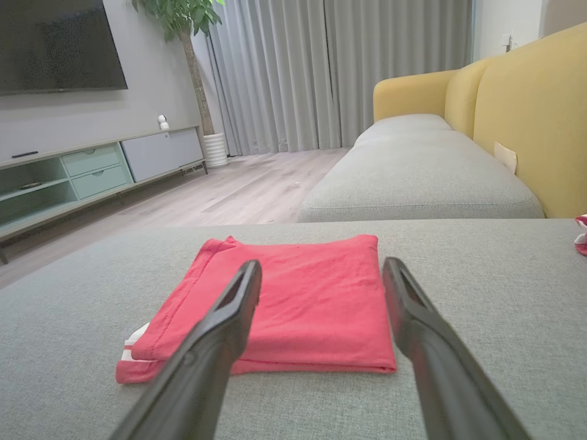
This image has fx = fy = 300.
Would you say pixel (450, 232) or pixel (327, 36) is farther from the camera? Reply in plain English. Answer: For pixel (450, 232) versus pixel (327, 36), the deeper object is pixel (327, 36).
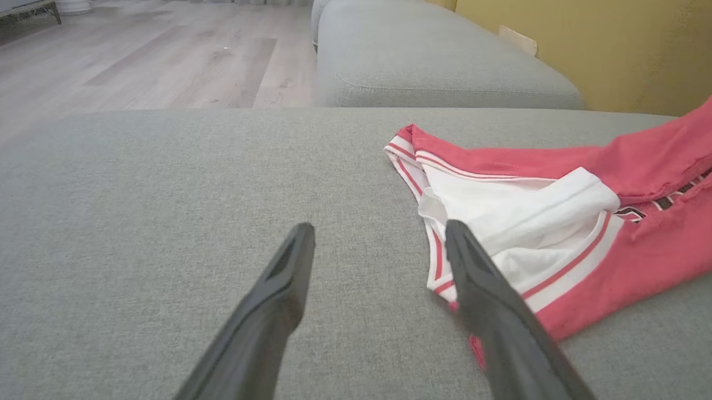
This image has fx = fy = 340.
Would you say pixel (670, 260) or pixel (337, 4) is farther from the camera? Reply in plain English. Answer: For pixel (670, 260) versus pixel (337, 4), the deeper object is pixel (337, 4).
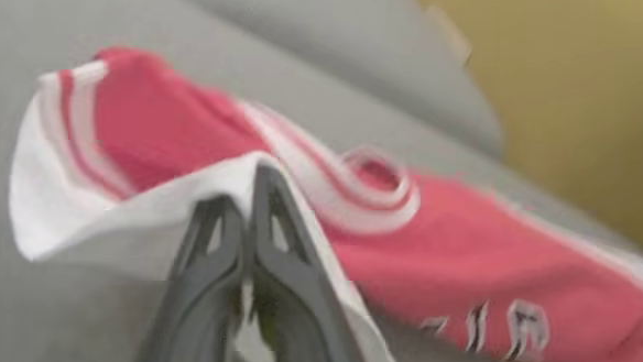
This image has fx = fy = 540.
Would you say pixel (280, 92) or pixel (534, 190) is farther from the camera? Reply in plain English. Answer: For pixel (280, 92) versus pixel (534, 190), the deeper object is pixel (534, 190).
